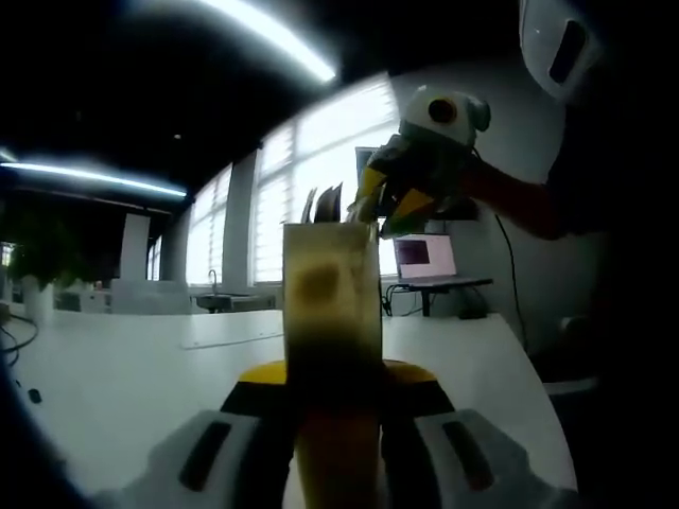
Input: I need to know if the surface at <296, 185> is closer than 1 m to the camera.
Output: no
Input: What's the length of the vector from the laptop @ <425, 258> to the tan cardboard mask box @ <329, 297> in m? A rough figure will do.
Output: approx 1.0 m
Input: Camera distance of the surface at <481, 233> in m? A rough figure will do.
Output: Approximately 1.0 m.
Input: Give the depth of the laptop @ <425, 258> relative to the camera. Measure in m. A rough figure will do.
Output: Approximately 1.0 m.
